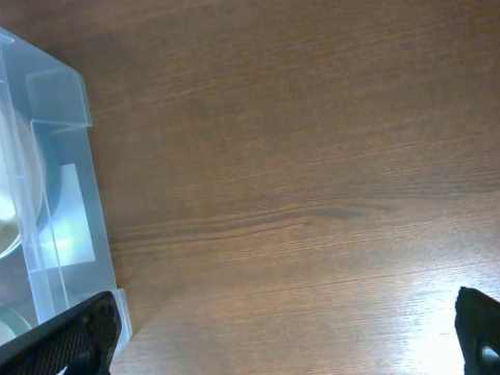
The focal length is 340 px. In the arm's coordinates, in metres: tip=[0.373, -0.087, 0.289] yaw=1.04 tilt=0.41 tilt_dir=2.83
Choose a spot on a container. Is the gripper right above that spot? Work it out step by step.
Container: at (49, 270)
Where the gripper would land: (304, 208)
Offset right in the image: about -0.221 m
Offset up in the image: about -0.048 m
Image right, in the arm's axes = (cos(yaw), sin(yaw)) = (cos(1.04), sin(1.04)) = (0.506, 0.862)
Image up, in the arm's axes = (-sin(yaw), cos(yaw)) = (-0.862, 0.506)
Move = offset right * image right + offset up * image up = -0.221 * (0.506, 0.862) + (-0.048) * (-0.862, 0.506) = (-0.070, -0.215) m
Target = tip + move = (0.373, -0.087) + (-0.070, -0.215) = (0.303, -0.302) m
Length of the move = sqrt((-0.070)^2 + (-0.215)^2) = 0.226 m
Lined up (within 0.02 m)? 0.226 >= 0.02, so no
